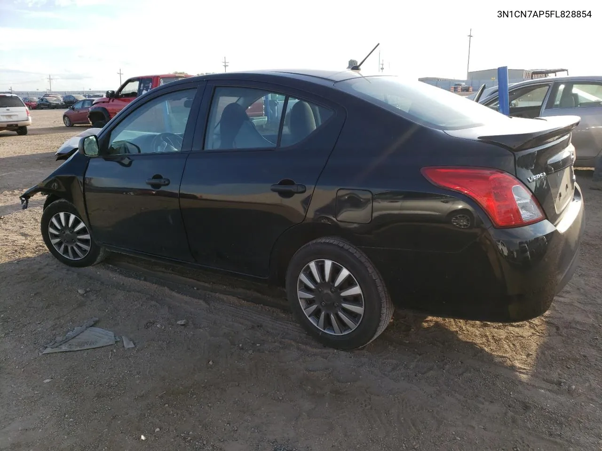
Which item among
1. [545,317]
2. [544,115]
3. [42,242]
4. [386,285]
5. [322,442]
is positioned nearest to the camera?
[322,442]

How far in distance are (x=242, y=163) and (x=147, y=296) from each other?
1.56 meters

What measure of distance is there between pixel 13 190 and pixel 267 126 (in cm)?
694

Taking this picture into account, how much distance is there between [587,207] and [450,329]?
4.27 m

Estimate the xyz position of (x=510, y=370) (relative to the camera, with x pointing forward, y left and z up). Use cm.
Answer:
(282, -125, -87)

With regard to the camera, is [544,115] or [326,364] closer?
[326,364]

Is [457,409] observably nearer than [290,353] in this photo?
Yes

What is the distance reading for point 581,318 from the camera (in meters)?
3.37

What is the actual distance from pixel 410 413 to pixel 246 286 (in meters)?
1.96

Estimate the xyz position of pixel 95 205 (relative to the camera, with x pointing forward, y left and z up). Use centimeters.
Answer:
(413, 180, 18)

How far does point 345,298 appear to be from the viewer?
2.90m

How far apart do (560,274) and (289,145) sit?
1.75 m

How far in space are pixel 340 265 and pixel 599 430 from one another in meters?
1.54

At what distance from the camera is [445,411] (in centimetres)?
249

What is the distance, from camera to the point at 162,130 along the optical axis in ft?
12.7

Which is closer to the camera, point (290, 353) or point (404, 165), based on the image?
point (404, 165)

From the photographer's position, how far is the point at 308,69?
339 cm

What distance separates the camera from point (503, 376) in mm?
2770

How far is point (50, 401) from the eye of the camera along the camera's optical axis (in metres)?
2.70

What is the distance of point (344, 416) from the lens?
2.49m

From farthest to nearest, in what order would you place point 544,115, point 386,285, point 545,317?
point 544,115 > point 545,317 > point 386,285

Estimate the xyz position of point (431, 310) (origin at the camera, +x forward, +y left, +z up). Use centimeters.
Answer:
(271, -75, -49)

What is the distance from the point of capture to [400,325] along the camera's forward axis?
336cm
